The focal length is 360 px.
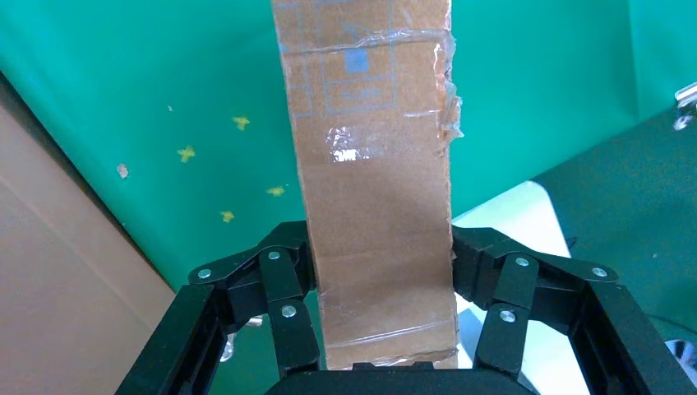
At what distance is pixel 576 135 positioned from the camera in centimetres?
45.2

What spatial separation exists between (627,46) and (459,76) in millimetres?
215

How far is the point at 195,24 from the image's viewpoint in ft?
1.023

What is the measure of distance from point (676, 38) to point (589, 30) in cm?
12.3

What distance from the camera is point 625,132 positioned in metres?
0.471

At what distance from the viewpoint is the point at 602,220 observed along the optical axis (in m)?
0.528

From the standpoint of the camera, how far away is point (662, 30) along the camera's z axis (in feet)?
1.373

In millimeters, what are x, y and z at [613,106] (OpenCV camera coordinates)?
(333, -120, 447)

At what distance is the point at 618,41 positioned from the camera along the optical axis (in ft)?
1.353

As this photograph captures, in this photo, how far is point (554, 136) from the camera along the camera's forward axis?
445mm

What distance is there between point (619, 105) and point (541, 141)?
0.112 meters

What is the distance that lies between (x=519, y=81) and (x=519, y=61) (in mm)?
23

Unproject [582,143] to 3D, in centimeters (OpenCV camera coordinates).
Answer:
(30.2, -7.6, 46.0)

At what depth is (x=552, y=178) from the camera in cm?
47.3

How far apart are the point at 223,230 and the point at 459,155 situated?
0.286 m

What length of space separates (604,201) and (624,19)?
0.241 m

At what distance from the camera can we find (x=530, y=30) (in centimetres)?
38.3

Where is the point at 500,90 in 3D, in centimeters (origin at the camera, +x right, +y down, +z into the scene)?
(17.2, -12.6, 40.5)
